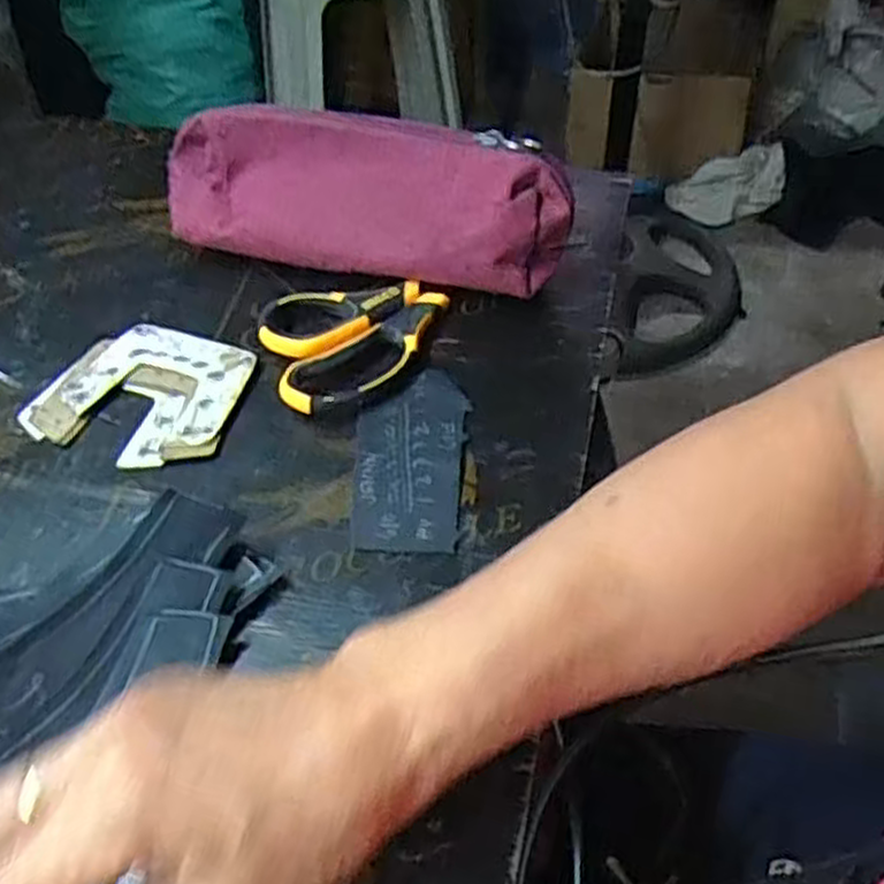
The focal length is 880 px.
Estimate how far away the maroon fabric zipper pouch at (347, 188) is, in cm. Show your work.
Opposite edges: (168, 165), (574, 222)
Real size ~ 23.2 cm
Size in pixels = sqrt((574 - 168)**2 + (222 - 165)**2) = 410 px
Depth = focal length * real size / size in pixels = 880 * 23.2 / 410 = 49.8 cm
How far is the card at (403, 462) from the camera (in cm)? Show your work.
Opposite edges: (425, 369), (407, 553)
Real size ~ 8.9 cm
Size in pixels = sqrt((425 - 407)**2 + (553 - 369)**2) = 185 px
Depth = focal length * real size / size in pixels = 880 * 8.9 / 185 = 42.3 cm
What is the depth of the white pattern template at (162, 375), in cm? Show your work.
Opposite edges: (21, 409), (233, 409)
Real size ~ 10.9 cm
Size in pixels = 233 - 21 = 212 px
Depth = focal length * real size / size in pixels = 880 * 10.9 / 212 = 45.2 cm
